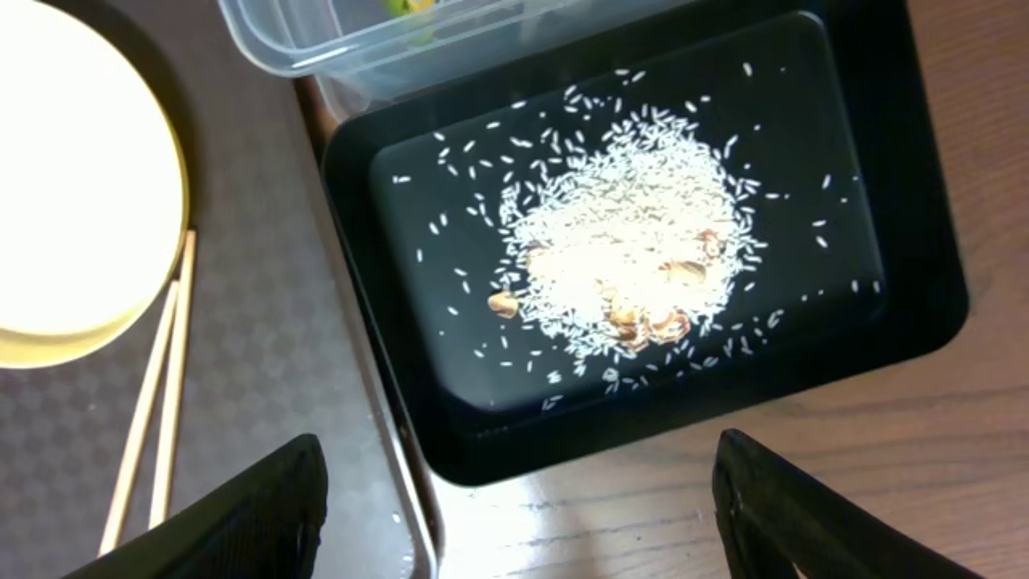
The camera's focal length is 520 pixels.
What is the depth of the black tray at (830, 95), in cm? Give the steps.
Physical size ≈ 28.0 cm
Edges: (364, 310), (932, 141)
Size in pixels = √((932 − 364)² + (310 − 141)²) = 593 px
Depth = focal length × physical size / size in pixels = 520 × 28.0 / 593 = 24.6 cm
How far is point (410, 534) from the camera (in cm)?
30.4
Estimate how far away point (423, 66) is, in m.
0.250
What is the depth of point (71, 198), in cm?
27.7
